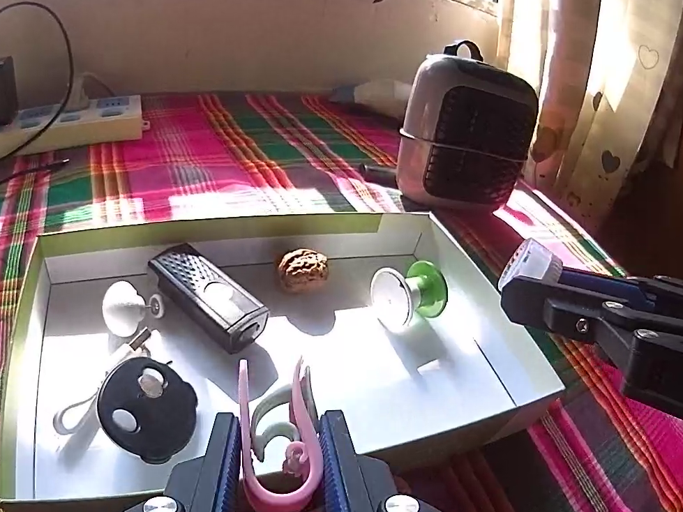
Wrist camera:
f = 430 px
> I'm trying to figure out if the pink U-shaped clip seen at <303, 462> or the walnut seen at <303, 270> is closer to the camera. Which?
The pink U-shaped clip.
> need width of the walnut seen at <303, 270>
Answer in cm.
2.8 centimeters.
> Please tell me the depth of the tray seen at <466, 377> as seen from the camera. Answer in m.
0.218 meters.
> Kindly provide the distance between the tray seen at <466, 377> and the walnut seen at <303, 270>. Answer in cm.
10.7 centimeters.
